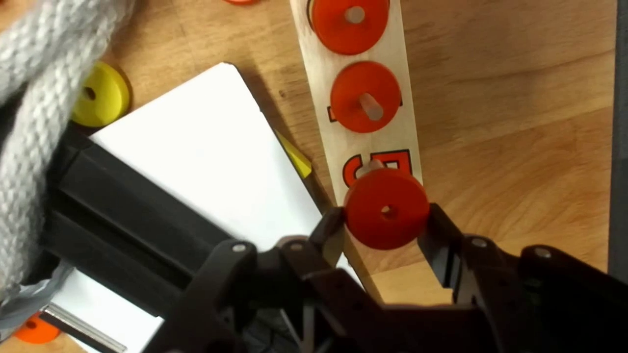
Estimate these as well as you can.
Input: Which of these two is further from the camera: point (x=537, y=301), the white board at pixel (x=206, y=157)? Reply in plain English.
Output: The white board at pixel (x=206, y=157) is further.
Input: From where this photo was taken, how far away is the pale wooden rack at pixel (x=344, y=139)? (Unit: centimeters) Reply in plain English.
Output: Close to 20.5 cm.
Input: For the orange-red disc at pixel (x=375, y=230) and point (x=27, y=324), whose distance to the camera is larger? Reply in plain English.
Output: Point (x=27, y=324), I'd say.
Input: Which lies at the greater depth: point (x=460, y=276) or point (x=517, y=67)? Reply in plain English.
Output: I think point (x=517, y=67).
